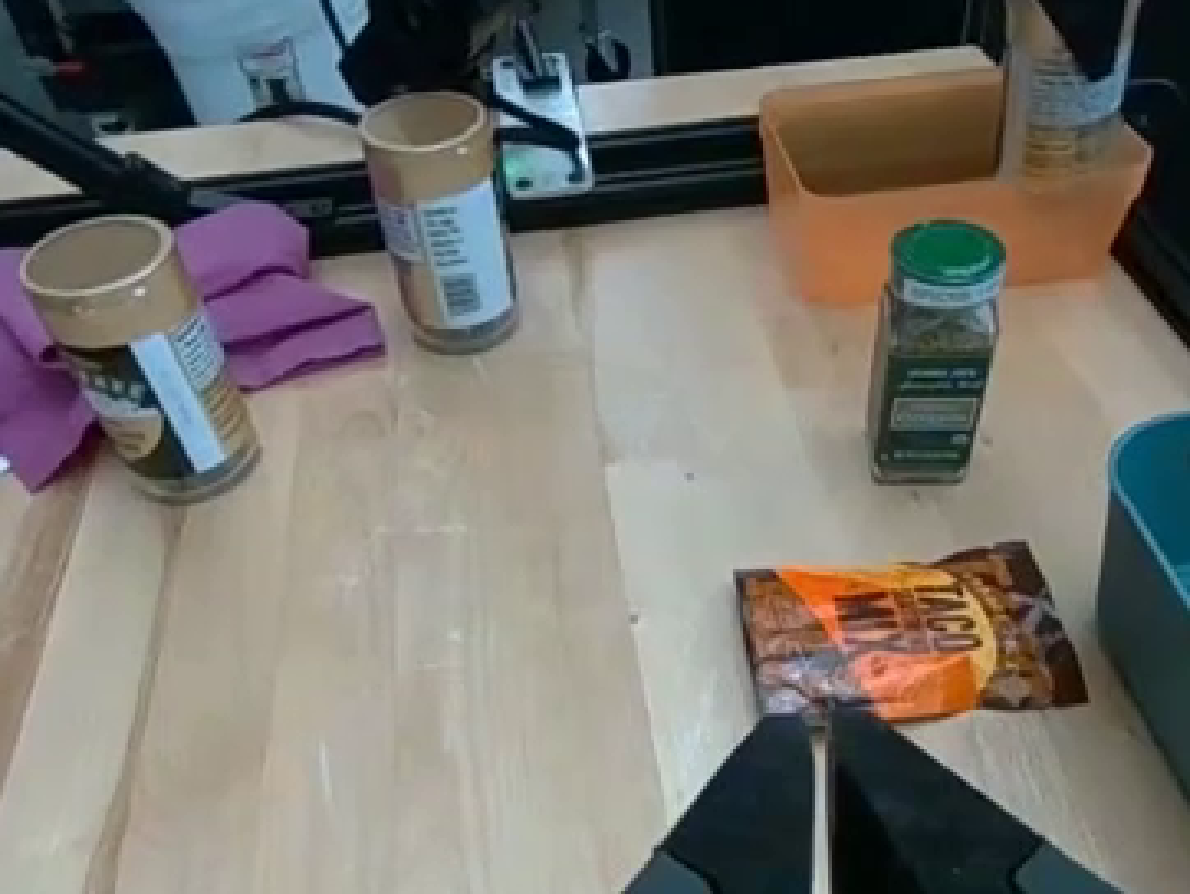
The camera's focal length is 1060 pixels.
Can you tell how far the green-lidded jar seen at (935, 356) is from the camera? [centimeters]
The depth of the green-lidded jar seen at (935, 356) is 42.2 centimeters.
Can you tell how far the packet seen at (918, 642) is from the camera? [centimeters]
The depth of the packet seen at (918, 642) is 39.7 centimeters.
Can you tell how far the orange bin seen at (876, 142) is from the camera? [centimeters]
The depth of the orange bin seen at (876, 142) is 63.1 centimeters.
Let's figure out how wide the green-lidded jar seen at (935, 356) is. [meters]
Edge to edge, the green-lidded jar seen at (935, 356) spans 0.045 meters.
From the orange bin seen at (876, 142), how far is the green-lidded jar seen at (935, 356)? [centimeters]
Measured point to point, the orange bin seen at (876, 142) and the green-lidded jar seen at (935, 356) are 26.9 centimeters apart.
